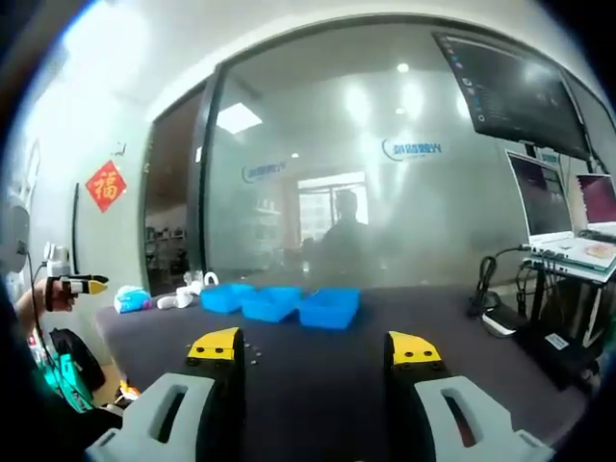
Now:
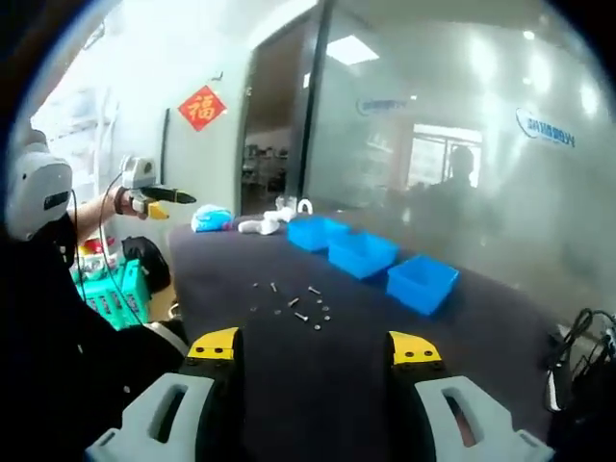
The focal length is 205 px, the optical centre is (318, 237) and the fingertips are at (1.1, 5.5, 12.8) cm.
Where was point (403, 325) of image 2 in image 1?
[325, 342]
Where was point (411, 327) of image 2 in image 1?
[333, 341]
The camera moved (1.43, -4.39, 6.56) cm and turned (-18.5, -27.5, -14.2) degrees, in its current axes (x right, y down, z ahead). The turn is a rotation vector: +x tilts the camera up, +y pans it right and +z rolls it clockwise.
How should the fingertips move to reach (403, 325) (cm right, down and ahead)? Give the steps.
Match in image 1: (325, 342)
Lens distortion: large, but it mostly cancels out here
With the camera's turn undone = (325, 342) rotated by (18.5, 27.5, 14.2) degrees = (407, 285)
Parallax in y = 285 - 325 = -40 px
Pixels from centre = 285 - 237 = 48 px
Depth = (focal length * move down - pixels from centre * move ahead) / parallax = (205 * (-4.39) - 48 * 6.56) / (-40) = (-899.95 - 314.88) / (-40) = -1214.83 / (-40) = 30.4 cm
Right of the camera ~ 14.5 cm
Down from the camera ~ 15.1 cm
Offset = (right, down, depth) - fingertips = (14.5, 15.1, 30.4) - (1.1, 5.5, 12.8) = (13.4, 9.6, 17.6) cm
Between the fingers? no
